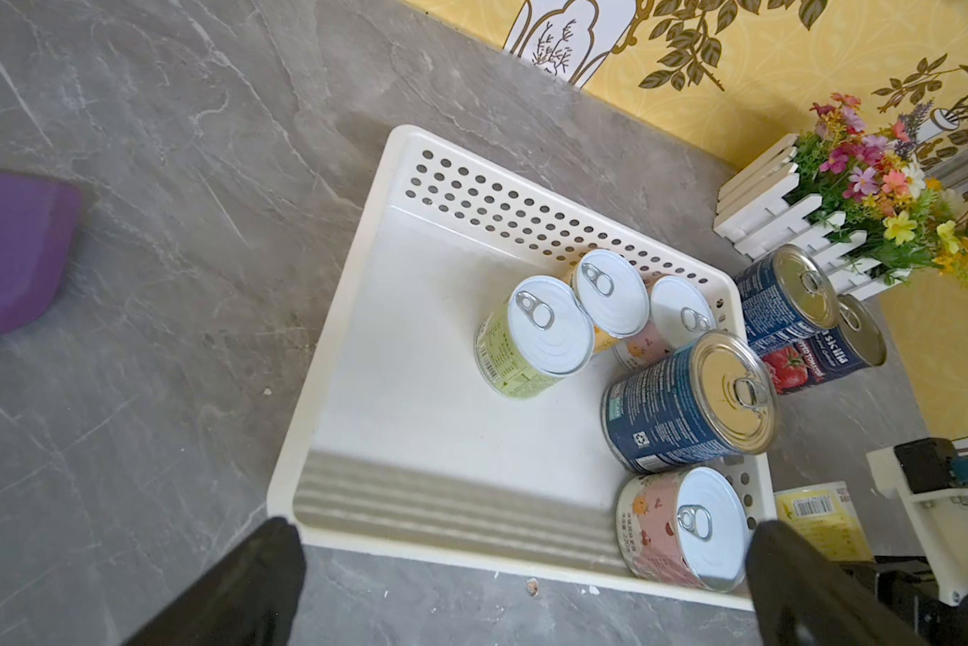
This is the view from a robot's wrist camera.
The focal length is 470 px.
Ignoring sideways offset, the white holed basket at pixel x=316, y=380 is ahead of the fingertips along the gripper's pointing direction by 13.3 cm.
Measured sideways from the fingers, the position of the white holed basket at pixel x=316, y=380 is 10.3 cm to the left.
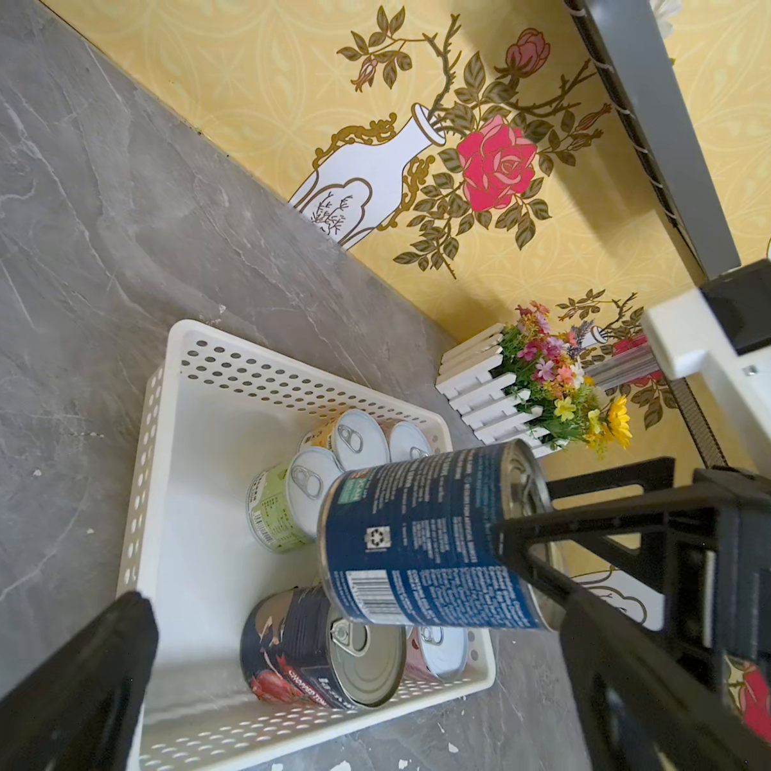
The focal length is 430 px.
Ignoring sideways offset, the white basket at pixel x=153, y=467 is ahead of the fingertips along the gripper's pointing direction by 14.9 cm.
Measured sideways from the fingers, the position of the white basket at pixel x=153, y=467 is 12.1 cm to the left.
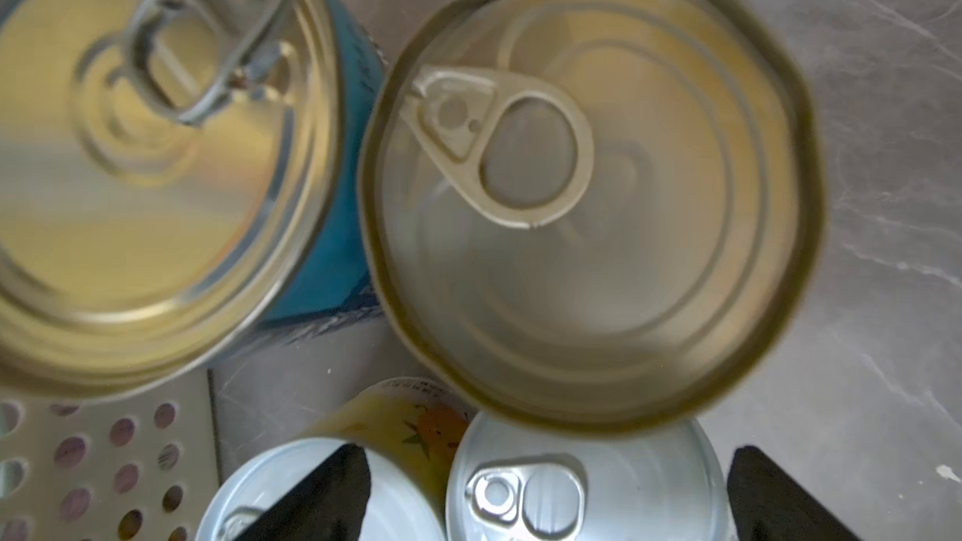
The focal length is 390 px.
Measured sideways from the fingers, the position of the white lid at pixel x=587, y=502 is 1.3 cm to the right.
